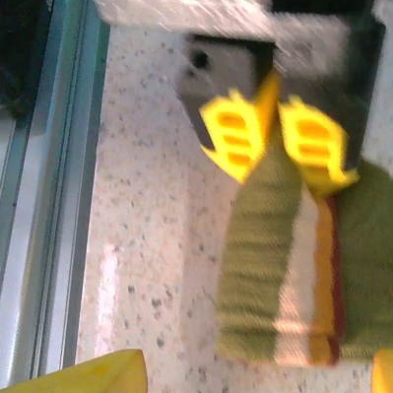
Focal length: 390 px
If you want to line up with the metal rail at [26, 183], is it a left or a right move? left
Estimate depth: the metal rail at [26, 183]. [cm] Number only. 18.7
